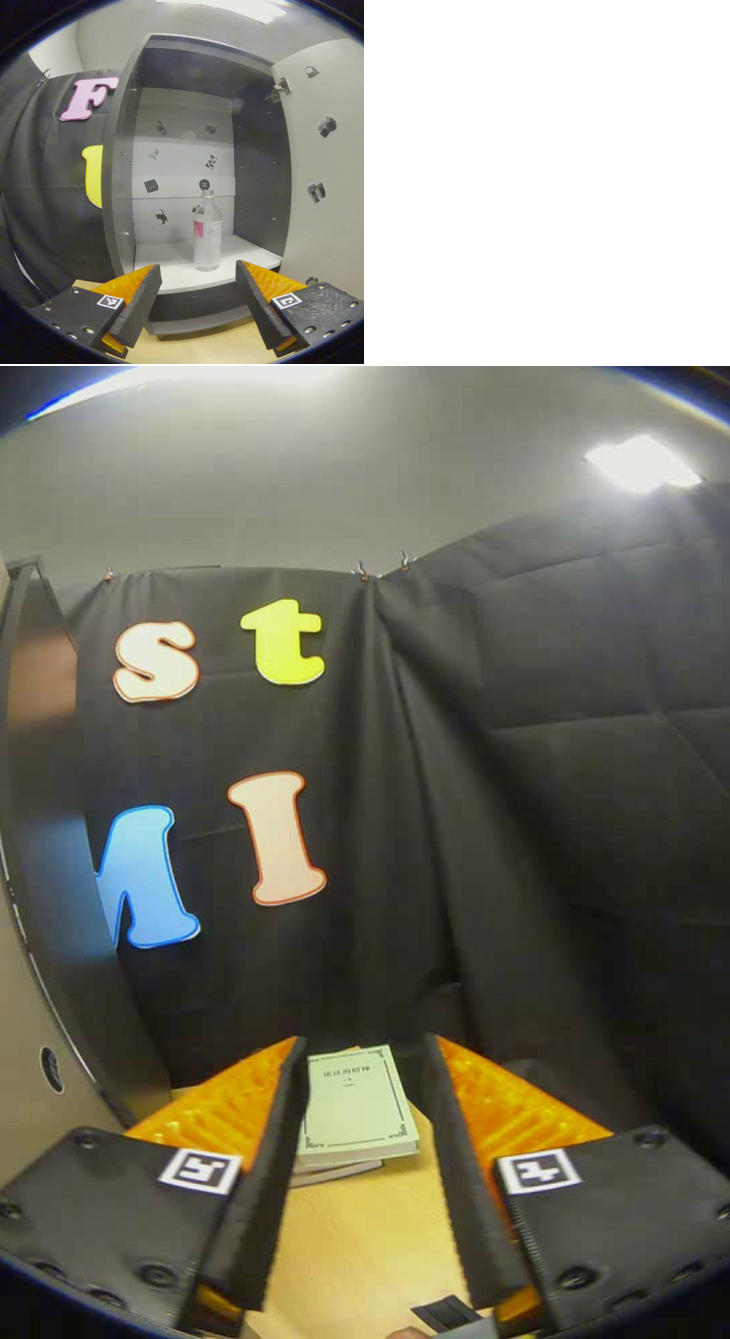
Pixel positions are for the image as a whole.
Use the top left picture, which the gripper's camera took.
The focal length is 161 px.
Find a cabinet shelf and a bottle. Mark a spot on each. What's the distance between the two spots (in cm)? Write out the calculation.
Cabinet shelf: at (179, 267), depth ≈ 10.6 cm
Bottle: at (207, 236), depth ≈ 9.6 cm
Offset across the image ≈ 4.0 cm
Depth offset = 10.6 - 9.6 = 1.0 cm
Distance = √(offset across the image² + depth offset²) = √(4.0² + 1.0²) = 4.1 cm
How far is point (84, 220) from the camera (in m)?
0.185
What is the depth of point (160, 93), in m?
0.150
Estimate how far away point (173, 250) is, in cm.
13.8
